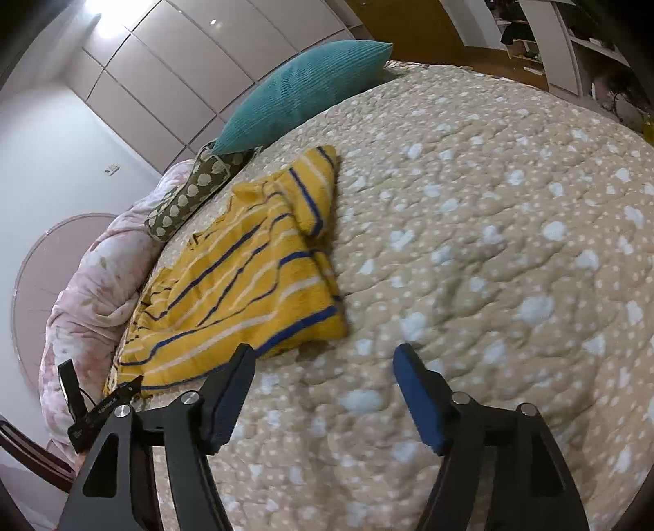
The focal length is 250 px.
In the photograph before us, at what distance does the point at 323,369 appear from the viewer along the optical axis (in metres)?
0.137

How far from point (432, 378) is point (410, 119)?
27.4 centimetres

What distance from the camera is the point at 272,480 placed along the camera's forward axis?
11.2cm

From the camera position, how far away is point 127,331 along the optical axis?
1.772ft

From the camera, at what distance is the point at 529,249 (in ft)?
0.315

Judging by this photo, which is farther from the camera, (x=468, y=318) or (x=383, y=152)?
(x=383, y=152)

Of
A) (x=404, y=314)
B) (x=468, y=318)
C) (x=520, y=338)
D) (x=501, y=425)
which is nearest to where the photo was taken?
(x=501, y=425)

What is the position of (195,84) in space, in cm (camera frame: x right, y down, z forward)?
(-105.7, -163.6, 140.0)

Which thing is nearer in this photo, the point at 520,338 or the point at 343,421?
the point at 520,338

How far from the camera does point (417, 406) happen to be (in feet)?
0.257

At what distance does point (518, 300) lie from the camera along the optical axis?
91 millimetres

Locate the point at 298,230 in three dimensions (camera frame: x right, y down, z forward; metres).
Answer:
(-0.018, -0.037, 0.181)

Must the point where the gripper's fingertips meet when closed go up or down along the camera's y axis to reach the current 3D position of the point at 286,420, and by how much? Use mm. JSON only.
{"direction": "down", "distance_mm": 46}

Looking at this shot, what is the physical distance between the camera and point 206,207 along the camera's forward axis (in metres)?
0.585

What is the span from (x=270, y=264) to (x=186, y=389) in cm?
16.0

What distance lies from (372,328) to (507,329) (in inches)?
2.80

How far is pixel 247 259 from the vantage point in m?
0.203

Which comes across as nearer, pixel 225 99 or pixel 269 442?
pixel 269 442

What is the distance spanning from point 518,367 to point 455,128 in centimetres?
20.7

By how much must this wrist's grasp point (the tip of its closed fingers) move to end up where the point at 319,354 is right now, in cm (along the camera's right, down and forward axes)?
(-0.3, 0.7, 1.5)

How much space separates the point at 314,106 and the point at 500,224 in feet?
1.400

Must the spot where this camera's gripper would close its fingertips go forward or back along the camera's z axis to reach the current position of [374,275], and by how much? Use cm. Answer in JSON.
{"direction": "forward", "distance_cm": 2.2}

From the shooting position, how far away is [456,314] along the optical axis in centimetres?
10.8

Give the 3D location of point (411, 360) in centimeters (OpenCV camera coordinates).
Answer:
(3.6, 3.2, 9.4)

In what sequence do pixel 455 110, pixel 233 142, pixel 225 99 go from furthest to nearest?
pixel 225 99
pixel 233 142
pixel 455 110

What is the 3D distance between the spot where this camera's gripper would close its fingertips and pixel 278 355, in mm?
47

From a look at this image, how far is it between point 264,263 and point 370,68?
415 millimetres
